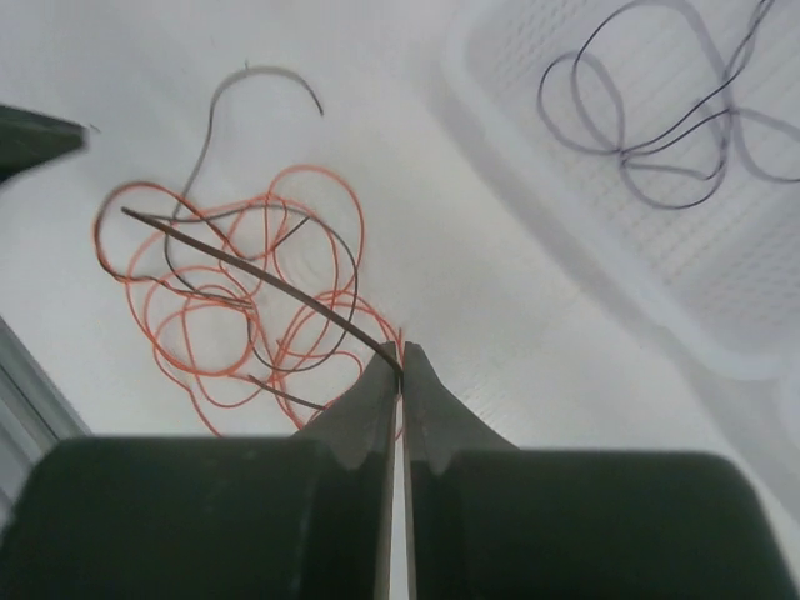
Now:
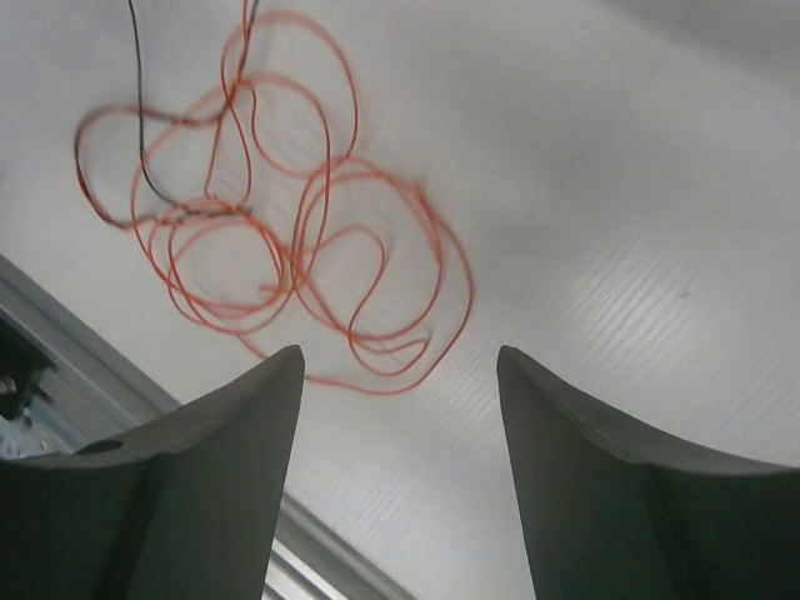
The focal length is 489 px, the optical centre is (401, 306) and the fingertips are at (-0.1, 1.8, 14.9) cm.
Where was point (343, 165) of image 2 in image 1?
[341, 296]
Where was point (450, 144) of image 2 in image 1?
[430, 309]
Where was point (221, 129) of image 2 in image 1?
[247, 232]
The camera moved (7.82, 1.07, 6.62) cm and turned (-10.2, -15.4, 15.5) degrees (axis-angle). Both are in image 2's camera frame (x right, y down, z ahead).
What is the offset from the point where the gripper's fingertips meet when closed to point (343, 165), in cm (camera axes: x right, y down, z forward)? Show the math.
In image 1: (341, 296)
Lens distortion: small
Without the rotation = (341, 296) rotated by (10.2, 15.4, -15.5) degrees = (460, 207)
Parallax in x = 460 - 343 = 117 px
Pixels from centre = 460 - 401 = 59 px
Depth = (focal length · move right - pixels from centre · move ahead) / parallax = (489 · 7.82 - 59 · 6.62) / 117 = (3823.98 - 390.58) / 117 = 3433.4 / 117 = 29.3 cm
Right of the camera = (x - centre x) · depth / focal length = (343 - 401) · 29.3 / 489 = -3.5 cm
Down from the camera = (y - centre y) · depth / focal length = (165 - 306) · 29.3 / 489 = -8.4 cm
Offset = (right, down, depth) - fingertips = (-3.5, -8.4, 29.3) - (-0.1, 1.8, 14.9) = (-3.4, -10.2, 14.4) cm
Between the fingers? no
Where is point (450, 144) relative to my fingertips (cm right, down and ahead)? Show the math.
In image 1: (430, 309)
Lens distortion: small
Without the rotation = (430, 309) rotated by (10.2, 15.4, -15.5) degrees = (555, 192)
Parallax in x = 555 - 450 = 105 px
Pixels from centre = 555 - 401 = 154 px
Depth = (focal length · move right - pixels from centre · move ahead) / parallax = (489 · 7.82 - 154 · 6.62) / 105 = (3823.98 - 1019.48) / 105 = 2804.5 / 105 = 26.7 cm
Right of the camera = (x - centre x) · depth / focal length = (450 - 401) · 26.7 / 489 = 2.7 cm
Down from the camera = (y - centre y) · depth / focal length = (144 - 306) · 26.7 / 489 = -8.8 cm
Offset = (right, down, depth) - fingertips = (2.7, -8.8, 26.7) - (-0.1, 1.8, 14.9) = (2.8, -10.6, 11.8) cm
Between the fingers? no
